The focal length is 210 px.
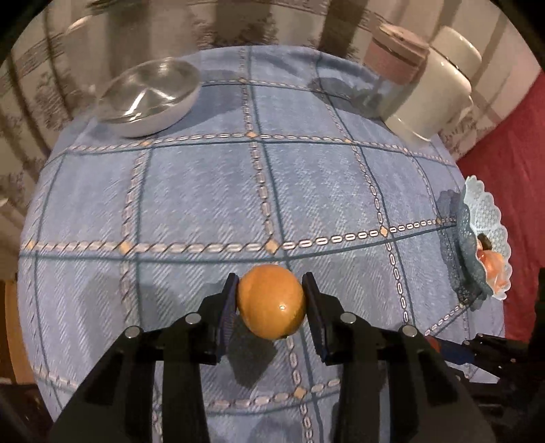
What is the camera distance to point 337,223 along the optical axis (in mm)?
197

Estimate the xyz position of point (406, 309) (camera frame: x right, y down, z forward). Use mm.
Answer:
(143, 89, 174)

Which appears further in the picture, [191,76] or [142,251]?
[191,76]

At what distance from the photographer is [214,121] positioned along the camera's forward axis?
225mm

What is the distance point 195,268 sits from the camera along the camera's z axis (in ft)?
0.51

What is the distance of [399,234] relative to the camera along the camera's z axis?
0.684ft

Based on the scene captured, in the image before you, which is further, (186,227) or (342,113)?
(342,113)

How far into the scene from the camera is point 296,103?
0.871ft

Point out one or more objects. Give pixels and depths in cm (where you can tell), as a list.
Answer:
- metal bowl [150, 99]: 19.1 cm
- blue checked tablecloth [307, 184]: 20.5 cm
- orange fruit [271, 302]: 9.7 cm
- white pot [439, 85]
- pink lid [388, 75]: 20.7 cm
- red cloth [504, 143]

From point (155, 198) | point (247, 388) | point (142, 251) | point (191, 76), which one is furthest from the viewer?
point (191, 76)

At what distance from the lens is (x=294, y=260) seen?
175 millimetres

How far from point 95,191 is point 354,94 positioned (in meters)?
0.42

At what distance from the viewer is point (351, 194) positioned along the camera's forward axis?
213 millimetres

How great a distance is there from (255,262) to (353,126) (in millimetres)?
246

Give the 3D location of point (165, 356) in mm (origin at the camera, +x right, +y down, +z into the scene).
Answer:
(-36, 45, 54)

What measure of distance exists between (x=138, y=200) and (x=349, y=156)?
0.775 feet

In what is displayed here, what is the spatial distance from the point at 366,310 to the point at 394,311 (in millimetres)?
37

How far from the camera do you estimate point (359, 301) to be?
171mm
